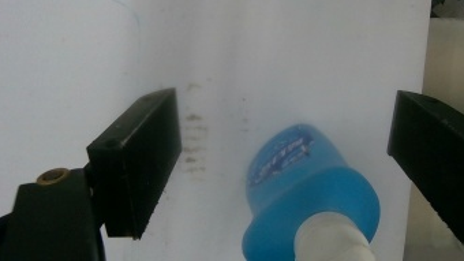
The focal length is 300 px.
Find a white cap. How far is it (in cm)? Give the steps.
Location: (330, 239)
Endpoints: (295, 236), (365, 236)
Size in the image = 365 - 295 = 70 px
Actual size ~ 3.1 cm
Depth = focal length * actual size / size in the image = 300 * 3.1 / 70 = 13.3 cm
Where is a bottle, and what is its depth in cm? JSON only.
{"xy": [311, 198], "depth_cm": 15.2}
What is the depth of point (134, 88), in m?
0.311
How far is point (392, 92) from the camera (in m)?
0.312
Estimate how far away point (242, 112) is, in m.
0.313
